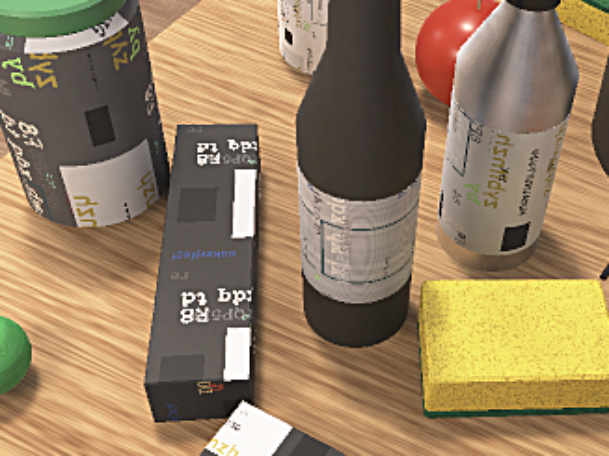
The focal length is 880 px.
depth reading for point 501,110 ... 43.2 centimetres
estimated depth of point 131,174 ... 52.9 centimetres
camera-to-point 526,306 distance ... 45.5 centimetres
